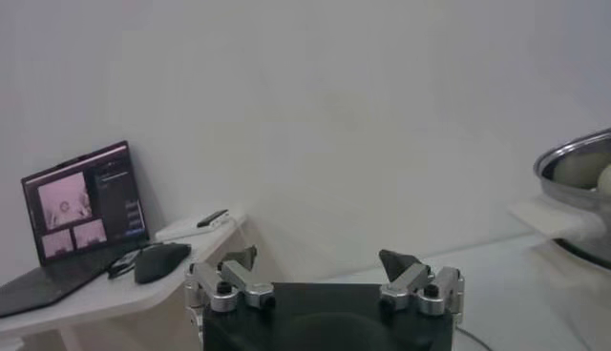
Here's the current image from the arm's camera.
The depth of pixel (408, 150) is 25.7 inches.
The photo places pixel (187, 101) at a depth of 29.0 inches.
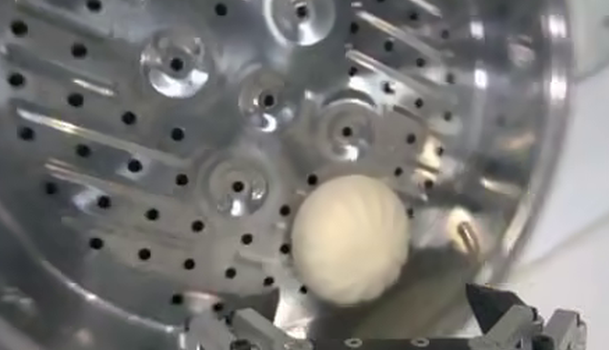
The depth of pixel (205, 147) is 10.3 inches.
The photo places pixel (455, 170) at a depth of 11.8 inches.
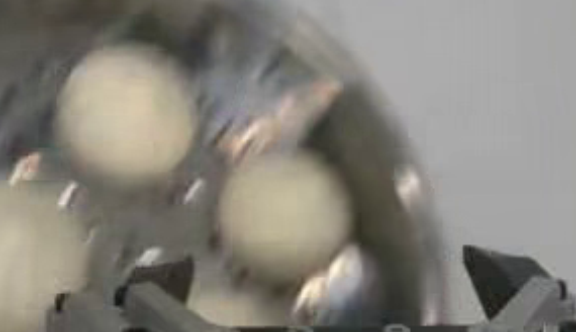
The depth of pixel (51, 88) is 14.9 inches.
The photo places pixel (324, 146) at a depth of 15.8 inches.
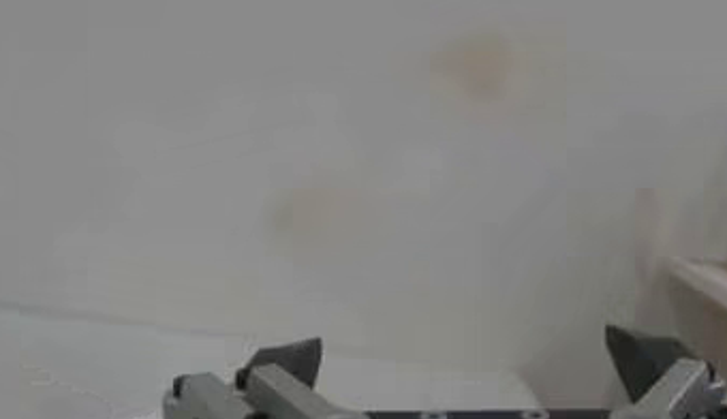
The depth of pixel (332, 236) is 29.0 inches.
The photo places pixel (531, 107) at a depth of 28.5 inches.
